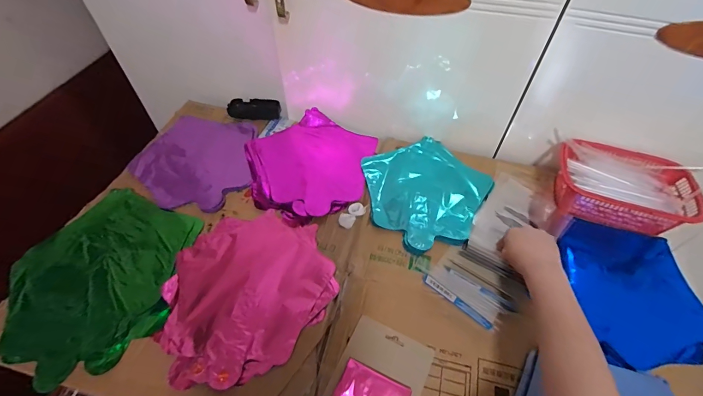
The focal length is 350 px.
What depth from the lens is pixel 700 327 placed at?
1.637ft

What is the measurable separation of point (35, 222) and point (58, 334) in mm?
556

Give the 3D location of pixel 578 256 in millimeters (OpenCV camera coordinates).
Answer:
(381, 99, 578)

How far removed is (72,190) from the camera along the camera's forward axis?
943 millimetres

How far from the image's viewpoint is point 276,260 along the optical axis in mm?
556

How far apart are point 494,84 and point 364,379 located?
1.779 feet

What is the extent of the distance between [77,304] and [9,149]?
1.845 ft

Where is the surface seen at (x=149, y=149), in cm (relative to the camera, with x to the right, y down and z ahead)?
(-40.5, -9.7, 70.9)

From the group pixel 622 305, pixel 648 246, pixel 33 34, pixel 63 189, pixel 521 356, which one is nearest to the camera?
pixel 521 356

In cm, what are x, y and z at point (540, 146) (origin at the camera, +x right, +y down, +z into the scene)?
(37.9, -10.3, 69.6)

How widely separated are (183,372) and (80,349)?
0.497ft

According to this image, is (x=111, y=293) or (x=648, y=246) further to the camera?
(x=648, y=246)

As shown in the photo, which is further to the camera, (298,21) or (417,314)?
(298,21)

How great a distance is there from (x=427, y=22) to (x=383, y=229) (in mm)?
360

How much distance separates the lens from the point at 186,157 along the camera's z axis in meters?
0.70

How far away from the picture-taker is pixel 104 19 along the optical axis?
844 millimetres

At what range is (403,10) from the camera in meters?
0.55

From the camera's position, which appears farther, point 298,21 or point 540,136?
point 540,136

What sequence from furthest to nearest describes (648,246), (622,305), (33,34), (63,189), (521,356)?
1. (63,189)
2. (33,34)
3. (648,246)
4. (622,305)
5. (521,356)

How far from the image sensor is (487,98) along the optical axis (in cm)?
66.3

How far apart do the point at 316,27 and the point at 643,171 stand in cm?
64.8

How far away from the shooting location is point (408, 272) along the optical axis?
0.56 m

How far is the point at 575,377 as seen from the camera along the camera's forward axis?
1.100 feet
